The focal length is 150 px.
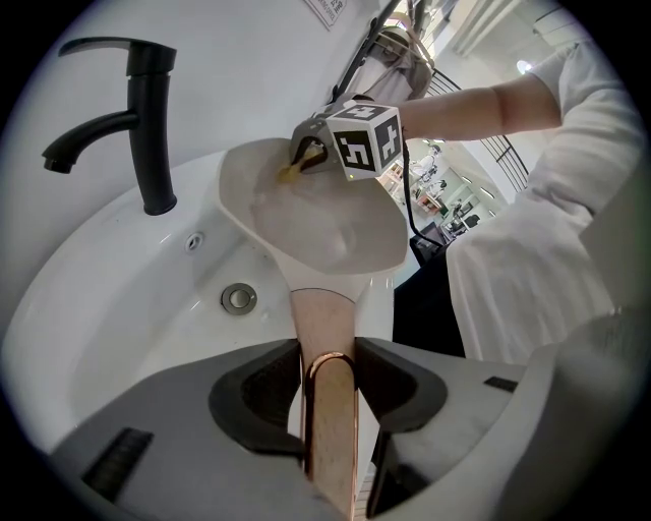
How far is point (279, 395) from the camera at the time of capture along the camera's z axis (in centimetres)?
6.1

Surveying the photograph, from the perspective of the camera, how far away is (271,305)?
0.848 feet

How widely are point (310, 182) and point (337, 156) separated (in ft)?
0.304

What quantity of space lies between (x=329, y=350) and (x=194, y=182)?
277 millimetres

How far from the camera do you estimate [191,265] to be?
0.582 ft

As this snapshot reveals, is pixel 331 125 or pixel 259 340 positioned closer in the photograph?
pixel 331 125

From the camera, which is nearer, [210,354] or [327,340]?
[327,340]

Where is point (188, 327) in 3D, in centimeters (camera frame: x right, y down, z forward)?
(-21.4, 10.1, 18.0)

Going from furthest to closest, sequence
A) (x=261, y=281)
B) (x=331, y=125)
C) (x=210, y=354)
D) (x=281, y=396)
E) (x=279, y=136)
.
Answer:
(x=279, y=136) > (x=261, y=281) > (x=210, y=354) > (x=331, y=125) > (x=281, y=396)

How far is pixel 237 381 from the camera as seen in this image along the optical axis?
0.039m

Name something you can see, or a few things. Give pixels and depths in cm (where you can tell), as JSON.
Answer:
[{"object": "drain", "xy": [239, 298], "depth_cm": 24.4}, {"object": "pan", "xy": [316, 219]}]

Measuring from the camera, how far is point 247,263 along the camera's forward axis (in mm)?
284

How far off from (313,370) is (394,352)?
0.047 meters

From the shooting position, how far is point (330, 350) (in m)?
0.089

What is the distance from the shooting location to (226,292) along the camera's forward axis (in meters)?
0.238

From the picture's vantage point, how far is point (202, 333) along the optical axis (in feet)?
0.612

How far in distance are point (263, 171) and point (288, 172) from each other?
5.0cm

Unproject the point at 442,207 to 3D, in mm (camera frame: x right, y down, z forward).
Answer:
(2995, -1420, 3235)
